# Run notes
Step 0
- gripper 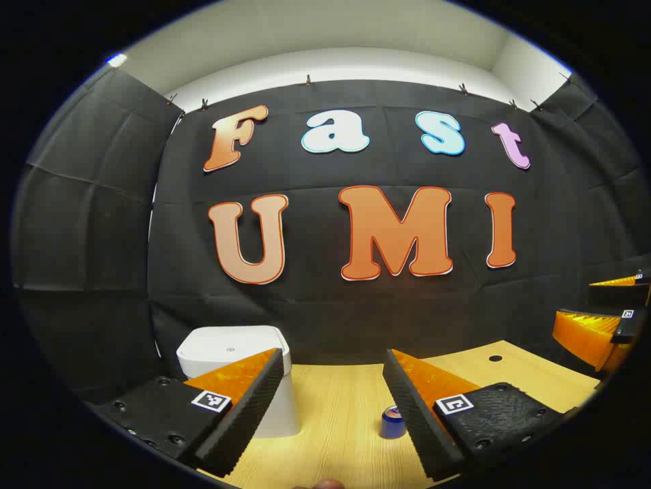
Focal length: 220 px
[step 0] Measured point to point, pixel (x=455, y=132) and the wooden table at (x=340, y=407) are 1250 mm apart.
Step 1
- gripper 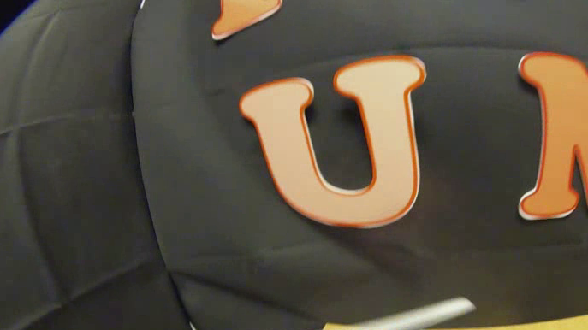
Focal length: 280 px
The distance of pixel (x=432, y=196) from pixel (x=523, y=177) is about 174 mm.
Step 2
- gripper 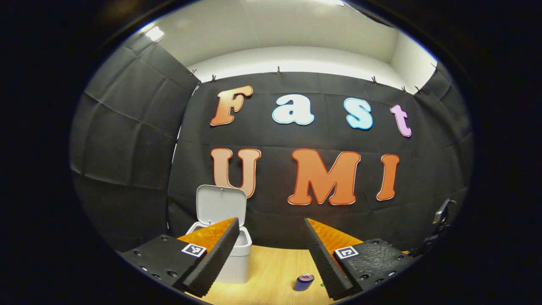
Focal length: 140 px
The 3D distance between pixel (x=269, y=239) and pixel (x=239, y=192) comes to 483 mm.
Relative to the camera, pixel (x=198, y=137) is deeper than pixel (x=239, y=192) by 345 mm.
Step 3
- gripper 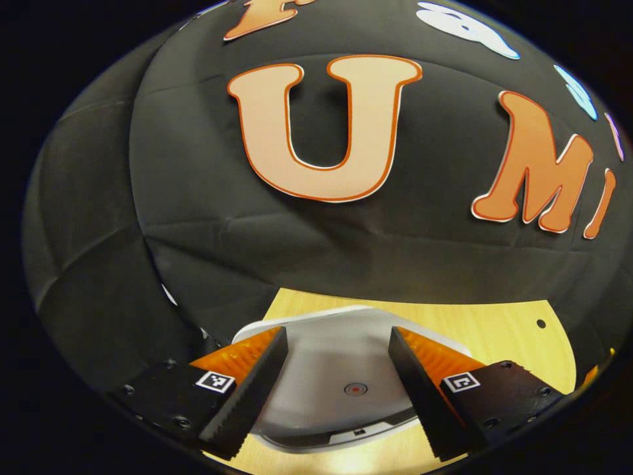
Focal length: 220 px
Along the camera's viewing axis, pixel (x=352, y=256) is 527 mm out.
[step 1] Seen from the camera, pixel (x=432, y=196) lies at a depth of 434 mm.
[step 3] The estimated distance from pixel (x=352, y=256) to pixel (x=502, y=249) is 410 mm.
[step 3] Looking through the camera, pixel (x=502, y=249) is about 388 mm away.
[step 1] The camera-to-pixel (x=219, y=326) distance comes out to 673 mm.
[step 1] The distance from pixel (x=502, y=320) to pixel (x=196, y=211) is 861 mm.
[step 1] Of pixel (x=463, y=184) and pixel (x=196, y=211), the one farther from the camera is pixel (x=196, y=211).
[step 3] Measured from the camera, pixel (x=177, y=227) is 502 mm away.
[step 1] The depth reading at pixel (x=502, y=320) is 437 mm.
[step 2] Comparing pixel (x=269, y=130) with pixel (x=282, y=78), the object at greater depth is pixel (x=282, y=78).
